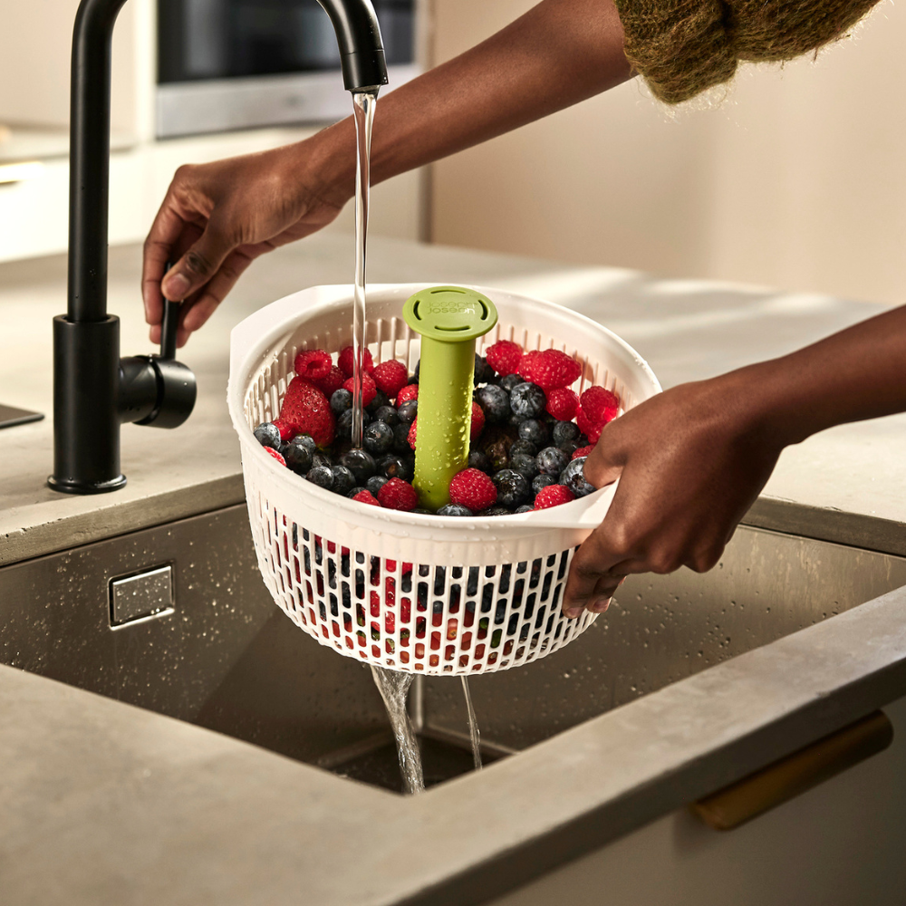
Any idea how wide the white plastic colander is? No need to be exact.
Answer: About 219 mm
How long is the berry pile at its longest point? No need to be exact.
Answer: About 190 mm
From where this photo was taken, how far away is the berry pile? No need to be exact.
Answer: About 1089 mm
Distance of the white plastic colander from the lens? No need to be exact.
Answer: About 932 mm
